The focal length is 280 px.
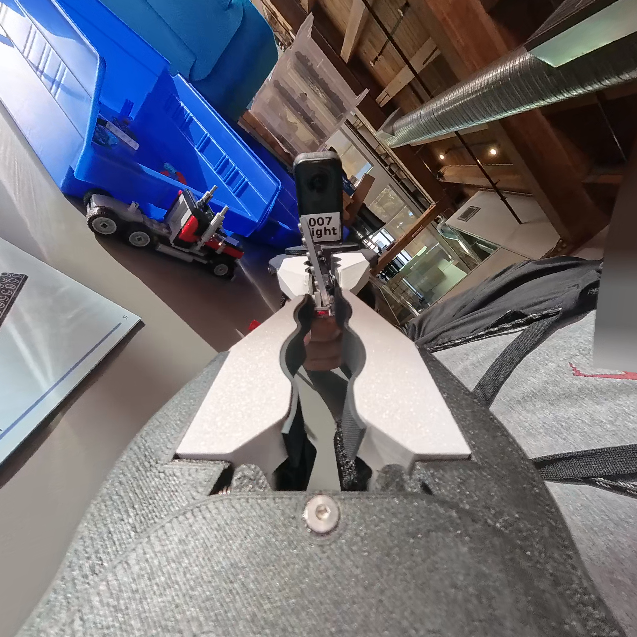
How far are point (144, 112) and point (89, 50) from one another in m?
0.32

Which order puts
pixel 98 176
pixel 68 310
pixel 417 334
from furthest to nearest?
pixel 417 334 > pixel 98 176 > pixel 68 310

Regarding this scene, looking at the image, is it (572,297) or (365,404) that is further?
(572,297)

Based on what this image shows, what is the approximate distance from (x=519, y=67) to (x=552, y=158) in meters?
1.89

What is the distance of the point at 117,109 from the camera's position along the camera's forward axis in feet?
1.40

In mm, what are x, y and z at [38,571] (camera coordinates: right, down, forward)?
(-90, 82, 90)

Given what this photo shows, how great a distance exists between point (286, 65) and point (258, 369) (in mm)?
1940

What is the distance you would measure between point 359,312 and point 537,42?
2.65 metres

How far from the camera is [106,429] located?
133 millimetres

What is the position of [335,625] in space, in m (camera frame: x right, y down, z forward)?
(0.002, 0.043, 0.038)

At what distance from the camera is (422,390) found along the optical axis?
3.10 inches

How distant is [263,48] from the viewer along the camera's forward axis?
52.9 centimetres

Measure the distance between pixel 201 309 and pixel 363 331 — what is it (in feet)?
0.62

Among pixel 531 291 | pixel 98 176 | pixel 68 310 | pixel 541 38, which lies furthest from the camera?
pixel 541 38

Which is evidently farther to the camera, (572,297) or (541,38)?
(541,38)

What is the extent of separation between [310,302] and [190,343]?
12.3cm

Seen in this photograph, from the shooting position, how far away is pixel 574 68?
179.5cm

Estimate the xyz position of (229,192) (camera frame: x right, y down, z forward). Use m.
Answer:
(-0.121, -0.171, 0.391)

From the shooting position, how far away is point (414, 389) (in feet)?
0.26

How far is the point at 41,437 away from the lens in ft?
0.38

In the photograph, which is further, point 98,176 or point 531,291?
point 531,291

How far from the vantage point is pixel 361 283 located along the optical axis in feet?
0.61

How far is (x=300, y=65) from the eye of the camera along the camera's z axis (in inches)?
59.15
